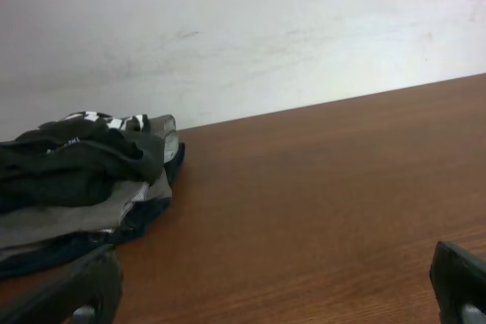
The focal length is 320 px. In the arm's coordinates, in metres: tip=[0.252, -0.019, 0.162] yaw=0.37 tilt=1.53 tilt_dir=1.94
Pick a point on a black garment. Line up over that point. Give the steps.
Black garment: at (58, 167)
Where the gripper would land: below the picture
Error right in the picture ≈ -0.245 m
Error up in the picture ≈ 0.222 m
Picture right, in the arm's axes = (cos(yaw), sin(yaw)) = (cos(0.37), sin(0.37)) = (0.932, 0.362)
Picture up, in the arm's axes = (-sin(yaw), cos(yaw)) = (-0.362, 0.932)
Move = error right × picture right + error up × picture up = -0.245 × (0.932, 0.362) + 0.222 × (-0.362, 0.932) = (-0.309, 0.118) m
New position = tip + move = (0.252, -0.019) + (-0.309, 0.118) = (-0.057, 0.099) m
Length of the move = √((-0.309)² + 0.118²) = 0.331 m
Lined up before moving (within 0.02 m)? 0.331 ≥ 0.02, so no
